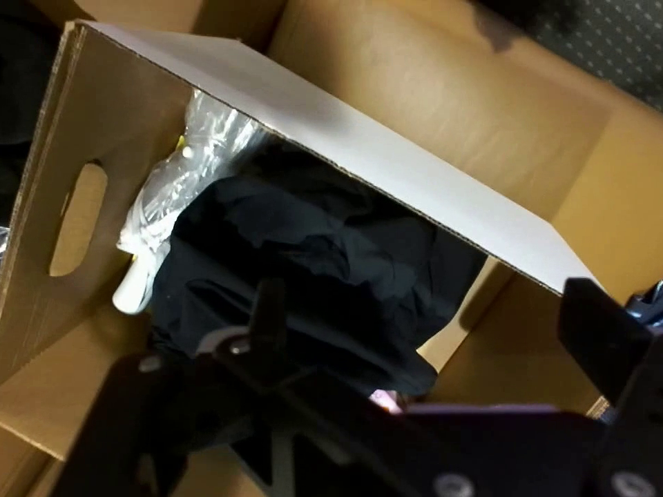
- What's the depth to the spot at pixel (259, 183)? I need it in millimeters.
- 454 millimeters
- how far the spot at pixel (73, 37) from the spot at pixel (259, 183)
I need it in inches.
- 7.5 inches
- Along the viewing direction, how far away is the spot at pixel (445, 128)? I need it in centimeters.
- 55.5 centimeters
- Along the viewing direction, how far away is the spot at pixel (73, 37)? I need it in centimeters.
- 29.9 centimeters
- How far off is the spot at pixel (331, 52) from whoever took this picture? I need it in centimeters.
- 54.8 centimeters
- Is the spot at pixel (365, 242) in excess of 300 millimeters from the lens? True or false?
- true
